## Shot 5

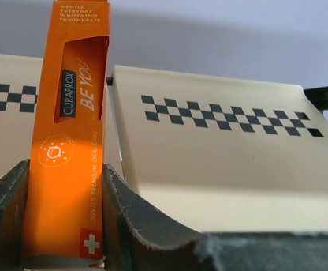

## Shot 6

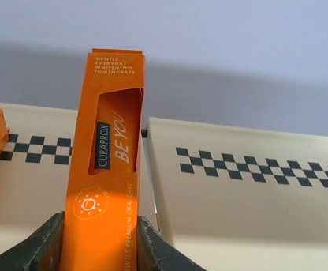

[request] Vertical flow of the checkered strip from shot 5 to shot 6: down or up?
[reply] Down.
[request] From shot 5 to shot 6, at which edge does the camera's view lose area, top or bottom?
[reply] Bottom.
